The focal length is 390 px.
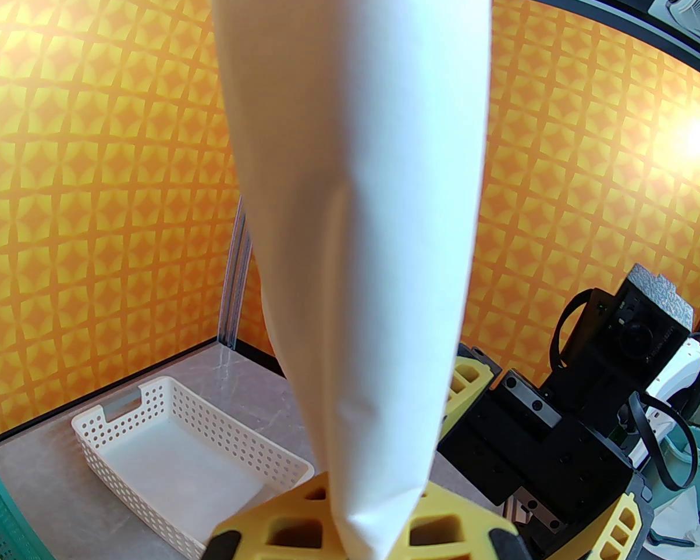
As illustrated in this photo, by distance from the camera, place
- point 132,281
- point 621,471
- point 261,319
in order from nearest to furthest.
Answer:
point 621,471 < point 132,281 < point 261,319

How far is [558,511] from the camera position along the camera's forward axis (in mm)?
156

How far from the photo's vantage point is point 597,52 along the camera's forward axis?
1.674 feet

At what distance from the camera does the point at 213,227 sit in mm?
788

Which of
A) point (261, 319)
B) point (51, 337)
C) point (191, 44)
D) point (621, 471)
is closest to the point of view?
point (621, 471)

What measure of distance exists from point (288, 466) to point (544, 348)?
1.633 feet

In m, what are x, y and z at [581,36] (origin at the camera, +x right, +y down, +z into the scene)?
(0.435, -0.463, 0.516)

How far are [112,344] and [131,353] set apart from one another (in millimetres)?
61

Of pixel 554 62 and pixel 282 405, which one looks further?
pixel 282 405

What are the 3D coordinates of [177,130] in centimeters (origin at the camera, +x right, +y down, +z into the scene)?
(-30.5, -26.4, 60.1)

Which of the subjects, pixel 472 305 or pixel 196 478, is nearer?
pixel 196 478

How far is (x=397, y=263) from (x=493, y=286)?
27.42 inches

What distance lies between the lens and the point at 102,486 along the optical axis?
39.5 centimetres

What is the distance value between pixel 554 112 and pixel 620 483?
63.9 centimetres

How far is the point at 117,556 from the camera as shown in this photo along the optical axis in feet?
1.000

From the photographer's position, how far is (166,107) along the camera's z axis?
56.0 cm

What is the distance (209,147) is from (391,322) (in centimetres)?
75.7

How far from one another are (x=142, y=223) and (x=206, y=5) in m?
0.413

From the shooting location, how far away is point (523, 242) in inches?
25.48

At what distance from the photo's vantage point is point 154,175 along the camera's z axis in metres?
0.595

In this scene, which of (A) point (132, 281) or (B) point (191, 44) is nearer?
(B) point (191, 44)

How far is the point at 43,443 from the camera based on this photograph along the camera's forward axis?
40.5 centimetres

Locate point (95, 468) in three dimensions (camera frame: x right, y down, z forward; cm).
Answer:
(-35.1, 25.8, 39.7)
